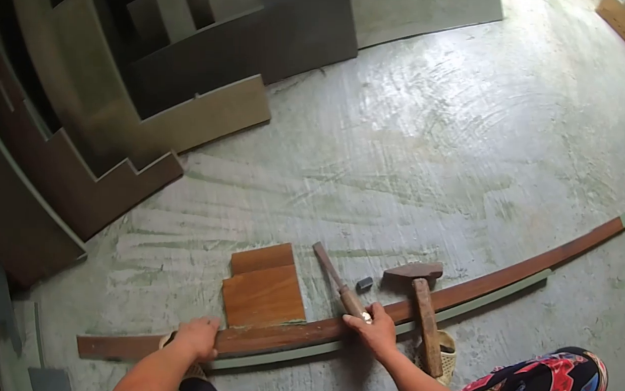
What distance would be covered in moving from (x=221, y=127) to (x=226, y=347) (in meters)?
0.518

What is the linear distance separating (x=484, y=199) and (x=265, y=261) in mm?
545

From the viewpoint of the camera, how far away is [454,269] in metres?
0.631

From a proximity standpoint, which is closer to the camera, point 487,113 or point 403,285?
point 403,285

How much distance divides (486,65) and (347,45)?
48.7 cm

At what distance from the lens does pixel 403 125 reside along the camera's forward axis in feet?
2.565

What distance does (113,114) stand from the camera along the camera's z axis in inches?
25.47

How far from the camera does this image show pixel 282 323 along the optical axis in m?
0.603

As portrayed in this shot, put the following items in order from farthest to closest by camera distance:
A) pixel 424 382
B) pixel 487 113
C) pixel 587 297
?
1. pixel 487 113
2. pixel 587 297
3. pixel 424 382

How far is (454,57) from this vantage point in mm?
875

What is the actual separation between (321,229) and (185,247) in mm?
333

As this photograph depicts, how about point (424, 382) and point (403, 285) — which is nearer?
point (424, 382)

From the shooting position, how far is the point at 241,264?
0.664 meters

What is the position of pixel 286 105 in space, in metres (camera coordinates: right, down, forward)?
(-0.075, -0.245, 0.824)

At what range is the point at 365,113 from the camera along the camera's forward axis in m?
0.802

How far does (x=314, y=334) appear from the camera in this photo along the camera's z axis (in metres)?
0.590

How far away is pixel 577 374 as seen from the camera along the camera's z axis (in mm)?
229

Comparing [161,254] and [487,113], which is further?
[487,113]

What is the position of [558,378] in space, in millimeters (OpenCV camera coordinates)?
(301, 236, 245)

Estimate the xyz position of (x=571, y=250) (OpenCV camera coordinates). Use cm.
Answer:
(67.1, 14.8, 59.2)

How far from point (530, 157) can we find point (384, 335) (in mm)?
658

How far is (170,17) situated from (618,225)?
1.486m

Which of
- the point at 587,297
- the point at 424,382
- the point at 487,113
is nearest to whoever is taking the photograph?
the point at 424,382
